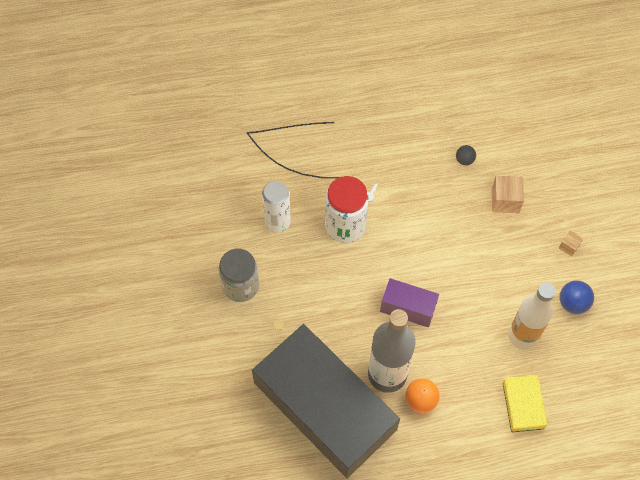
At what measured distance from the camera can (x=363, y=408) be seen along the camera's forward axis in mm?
1916

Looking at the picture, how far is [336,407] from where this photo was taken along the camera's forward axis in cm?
191.7

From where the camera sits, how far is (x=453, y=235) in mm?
2157

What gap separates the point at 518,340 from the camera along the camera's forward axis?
6.636 ft

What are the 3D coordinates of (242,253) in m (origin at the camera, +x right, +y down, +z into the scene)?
(-0.149, 0.026, 2.020)

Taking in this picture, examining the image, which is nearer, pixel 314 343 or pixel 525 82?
pixel 314 343

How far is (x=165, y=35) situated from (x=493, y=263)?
0.893 m

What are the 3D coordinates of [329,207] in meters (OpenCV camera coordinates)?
(0.018, -0.063, 2.040)

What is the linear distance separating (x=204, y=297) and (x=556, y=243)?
2.370ft

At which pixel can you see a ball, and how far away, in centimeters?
(576, 297), 203.2 centimeters

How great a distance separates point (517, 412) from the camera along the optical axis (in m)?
1.971

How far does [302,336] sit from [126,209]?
19.12 inches

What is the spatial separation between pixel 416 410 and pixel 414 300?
21.2 cm

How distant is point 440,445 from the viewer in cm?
197.2

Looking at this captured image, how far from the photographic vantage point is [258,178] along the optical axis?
2211mm

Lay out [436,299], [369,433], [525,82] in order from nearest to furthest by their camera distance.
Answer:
[369,433] → [436,299] → [525,82]

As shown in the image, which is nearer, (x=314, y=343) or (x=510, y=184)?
(x=314, y=343)

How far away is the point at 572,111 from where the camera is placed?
2.284 metres
